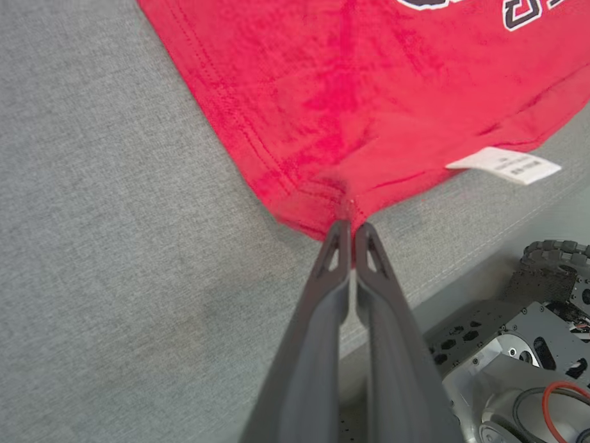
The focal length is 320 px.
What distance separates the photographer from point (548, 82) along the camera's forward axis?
0.205 metres

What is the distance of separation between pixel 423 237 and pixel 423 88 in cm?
9.5

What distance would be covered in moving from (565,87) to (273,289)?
257 mm

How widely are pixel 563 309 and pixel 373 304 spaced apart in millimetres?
532

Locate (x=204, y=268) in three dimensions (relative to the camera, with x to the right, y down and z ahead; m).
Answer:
(-0.045, 0.024, 0.164)

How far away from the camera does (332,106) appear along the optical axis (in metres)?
0.174

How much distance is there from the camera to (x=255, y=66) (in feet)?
0.557

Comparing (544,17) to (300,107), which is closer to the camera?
(300,107)

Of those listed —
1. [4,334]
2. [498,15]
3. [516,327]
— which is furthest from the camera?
[516,327]

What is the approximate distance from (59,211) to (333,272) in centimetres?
13.8

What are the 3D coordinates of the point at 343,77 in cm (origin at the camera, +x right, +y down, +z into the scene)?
(2.8, -8.3, 17.5)

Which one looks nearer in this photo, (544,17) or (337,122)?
(337,122)

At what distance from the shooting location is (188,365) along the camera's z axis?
0.166 meters

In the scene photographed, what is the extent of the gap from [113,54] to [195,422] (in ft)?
0.624

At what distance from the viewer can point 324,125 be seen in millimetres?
173

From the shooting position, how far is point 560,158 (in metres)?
0.219

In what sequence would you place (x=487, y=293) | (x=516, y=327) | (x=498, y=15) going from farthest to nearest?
(x=487, y=293) > (x=516, y=327) > (x=498, y=15)

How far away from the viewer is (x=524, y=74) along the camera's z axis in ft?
0.660

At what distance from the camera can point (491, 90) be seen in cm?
19.6

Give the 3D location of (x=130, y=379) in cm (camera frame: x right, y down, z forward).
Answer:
(-7.8, 7.5, 16.0)

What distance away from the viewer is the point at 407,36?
184mm

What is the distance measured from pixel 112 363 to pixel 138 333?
1.7cm

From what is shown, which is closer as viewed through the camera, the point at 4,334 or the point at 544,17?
the point at 4,334
